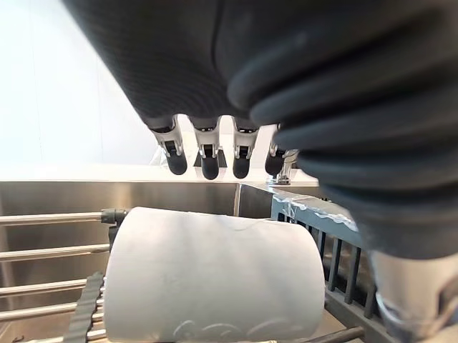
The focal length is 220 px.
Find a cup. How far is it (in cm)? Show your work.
Pixel: (214, 279)
Opposite edges: (105, 275), (323, 275)
Apparent size = 323 − 105 = 218 px
Real size ≈ 9.4 cm
Distance = focal length × real size ÷ apparent size = 220 × 9.4 ÷ 218 = 9.5 cm
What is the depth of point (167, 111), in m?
0.09
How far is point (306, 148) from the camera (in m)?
0.07
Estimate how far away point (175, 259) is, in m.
0.09
